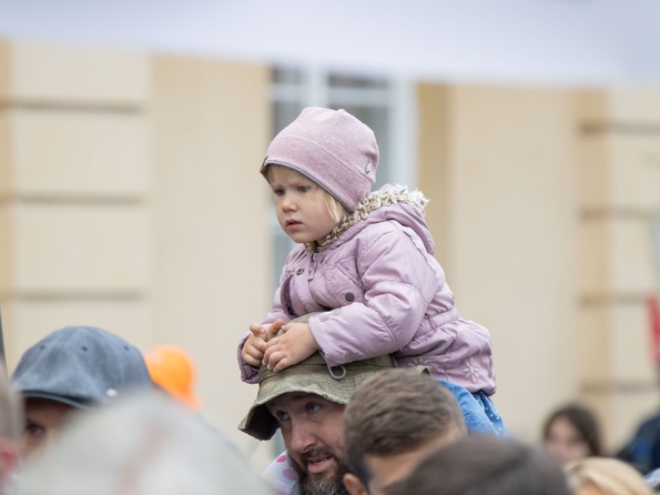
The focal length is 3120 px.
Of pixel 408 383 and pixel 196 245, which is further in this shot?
pixel 196 245

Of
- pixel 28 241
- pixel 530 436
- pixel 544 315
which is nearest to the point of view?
pixel 530 436

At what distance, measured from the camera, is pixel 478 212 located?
1895 cm

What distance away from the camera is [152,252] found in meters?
16.3

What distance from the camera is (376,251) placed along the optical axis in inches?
263

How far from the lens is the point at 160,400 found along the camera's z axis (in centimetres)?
361

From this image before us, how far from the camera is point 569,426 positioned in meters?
15.2

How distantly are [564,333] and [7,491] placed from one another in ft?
47.6

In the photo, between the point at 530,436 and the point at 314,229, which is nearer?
the point at 530,436

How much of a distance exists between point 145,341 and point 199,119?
1.56 m

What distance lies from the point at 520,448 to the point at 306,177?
2.66 m

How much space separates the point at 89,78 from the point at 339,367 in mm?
9247

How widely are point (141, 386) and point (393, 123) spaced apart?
12816 mm

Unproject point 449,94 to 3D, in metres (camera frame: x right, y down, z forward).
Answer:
(0.72, -0.92, 18.80)

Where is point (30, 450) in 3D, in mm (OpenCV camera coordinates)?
(-608, 411, 6345)

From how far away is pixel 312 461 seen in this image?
267 inches

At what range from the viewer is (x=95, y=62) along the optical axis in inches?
624

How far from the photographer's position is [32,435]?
6434 mm

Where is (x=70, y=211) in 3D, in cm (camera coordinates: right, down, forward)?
(-130, -18, 1570)

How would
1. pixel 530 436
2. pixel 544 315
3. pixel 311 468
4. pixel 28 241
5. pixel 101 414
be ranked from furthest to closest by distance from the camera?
1. pixel 544 315
2. pixel 28 241
3. pixel 311 468
4. pixel 530 436
5. pixel 101 414

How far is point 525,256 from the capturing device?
19311mm

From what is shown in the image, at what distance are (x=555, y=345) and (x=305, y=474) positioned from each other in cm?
1286
